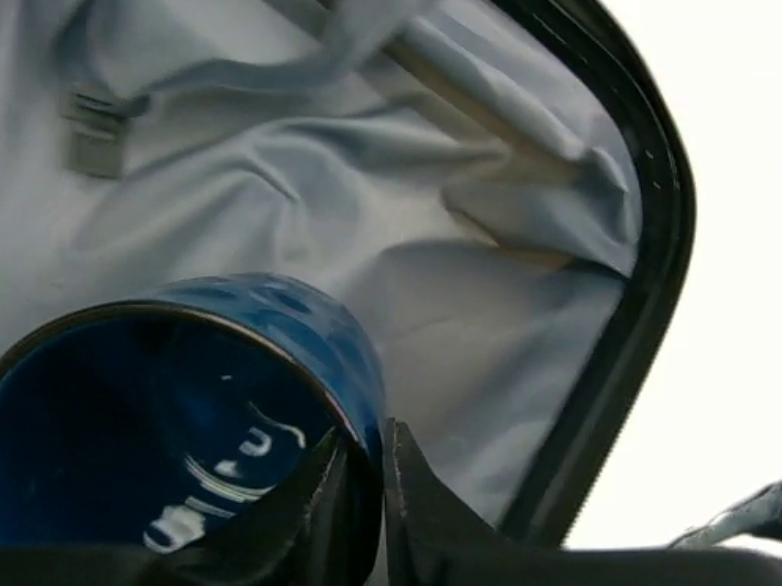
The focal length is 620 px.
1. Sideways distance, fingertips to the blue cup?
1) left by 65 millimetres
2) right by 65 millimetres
1)
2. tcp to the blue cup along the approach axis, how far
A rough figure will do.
15 millimetres
